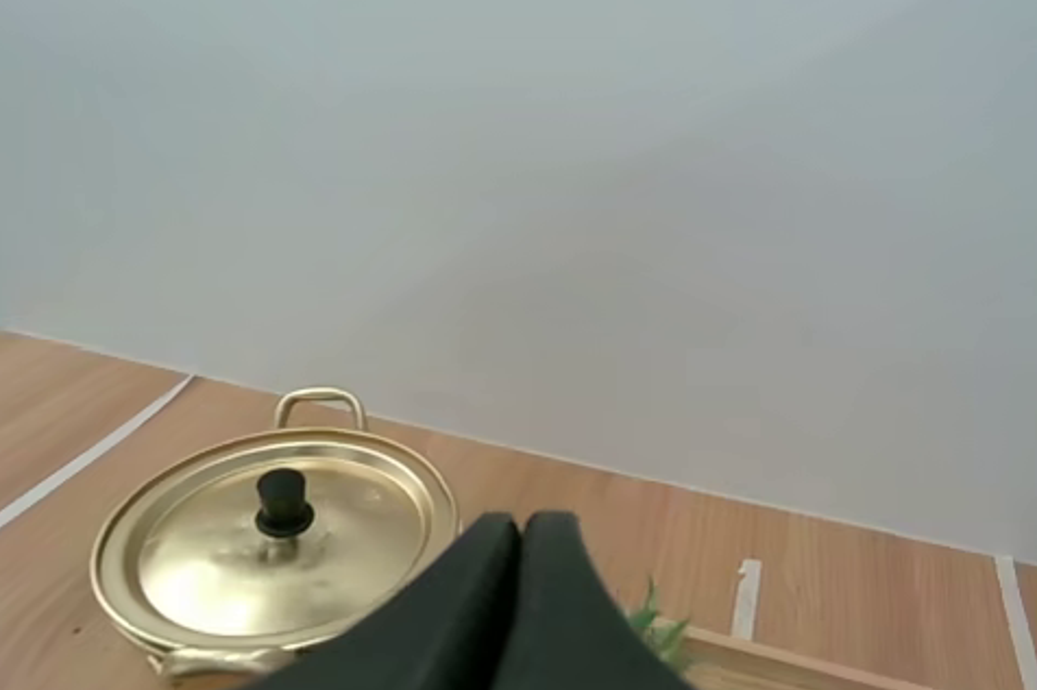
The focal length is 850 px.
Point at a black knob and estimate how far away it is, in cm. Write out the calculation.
Pixel: (284, 510)
Edge pixels: (284, 469), (284, 536)
Apparent size = 536 − 469 = 67 px
Real size ≈ 3.4 cm
Depth = focal length × real size / apparent size = 850 × 3.4 / 67 = 43.1 cm
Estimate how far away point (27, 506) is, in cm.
52.7
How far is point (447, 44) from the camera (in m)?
0.50
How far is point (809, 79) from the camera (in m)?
0.46
